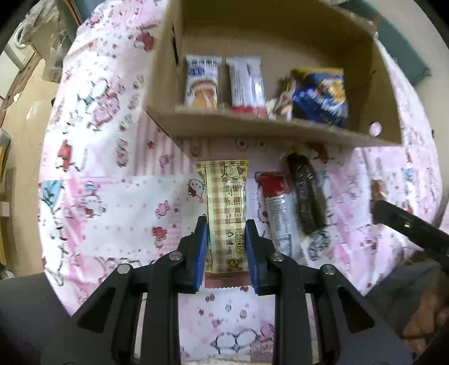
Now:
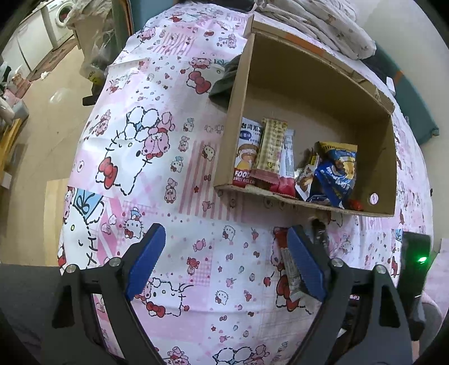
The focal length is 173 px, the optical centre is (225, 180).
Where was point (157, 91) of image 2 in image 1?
[106, 62]
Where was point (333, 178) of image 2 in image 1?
[317, 103]
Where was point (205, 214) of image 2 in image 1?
[164, 171]
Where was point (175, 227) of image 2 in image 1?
[132, 193]
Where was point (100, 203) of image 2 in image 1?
[60, 188]
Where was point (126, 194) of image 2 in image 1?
[80, 169]
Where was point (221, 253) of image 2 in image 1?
[191, 216]
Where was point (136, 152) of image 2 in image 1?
[86, 124]
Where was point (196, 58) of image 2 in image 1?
[144, 22]
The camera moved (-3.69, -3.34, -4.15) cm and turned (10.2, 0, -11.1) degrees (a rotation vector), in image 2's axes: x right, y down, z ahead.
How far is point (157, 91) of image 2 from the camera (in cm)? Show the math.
Same point in image 1: (106, 62)
Lens distortion: too large to triangulate
Estimated depth ≈ 24.9 cm
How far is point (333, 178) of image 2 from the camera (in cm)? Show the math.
Same point in image 1: (317, 103)
Lens distortion: too large to triangulate
Estimated depth ≈ 21.1 cm
